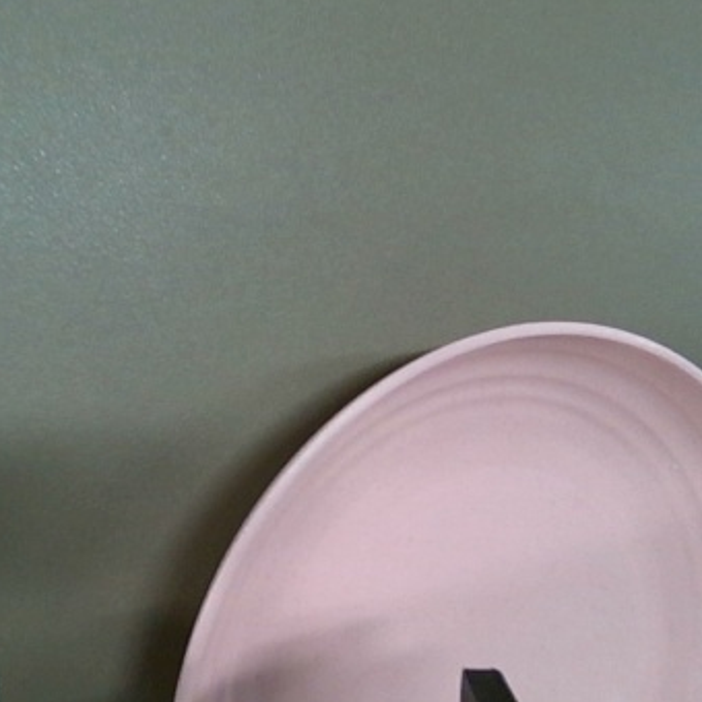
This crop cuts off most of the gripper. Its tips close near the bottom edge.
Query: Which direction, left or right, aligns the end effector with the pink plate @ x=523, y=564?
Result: Right.
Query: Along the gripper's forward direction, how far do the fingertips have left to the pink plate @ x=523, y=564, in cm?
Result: Close to 6.1 cm.
